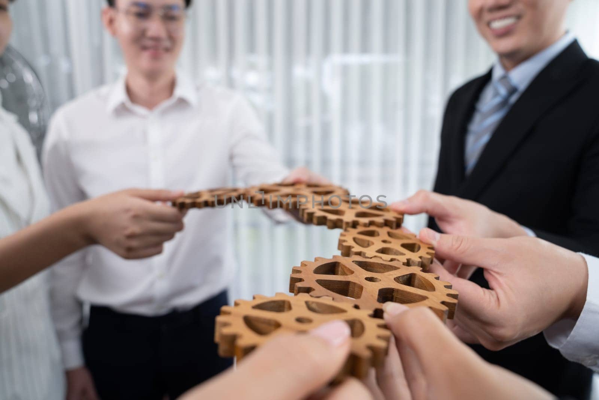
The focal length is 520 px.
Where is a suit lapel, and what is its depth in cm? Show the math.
Location: (525, 117)
Opposite edges: (460, 196), (581, 48)
Size in the image = sqrt((581 - 460)**2 + (196 - 48)**2) = 191 px
Actual size ~ 30.3 cm
Distance from the camera = focal length * actual size / size in the image = 520 * 30.3 / 191 = 82.5 cm
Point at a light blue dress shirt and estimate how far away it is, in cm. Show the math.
Location: (520, 80)
Opposite edges: (466, 141), (566, 32)
Size in the image = sqrt((566 - 466)**2 + (141 - 32)**2) = 148 px
Actual size ~ 24.9 cm
Distance from the camera = focal length * actual size / size in the image = 520 * 24.9 / 148 = 87.5 cm
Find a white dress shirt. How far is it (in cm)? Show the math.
Location: (153, 162)
Opposite edges: (67, 368), (203, 85)
Size in the image = sqrt((203 - 67)**2 + (368 - 85)**2) = 314 px
Actual size ~ 62.7 cm
Distance from the camera = focal length * actual size / size in the image = 520 * 62.7 / 314 = 103.8 cm
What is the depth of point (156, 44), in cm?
98.3
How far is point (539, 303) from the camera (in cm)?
56.9
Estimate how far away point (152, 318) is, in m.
1.00
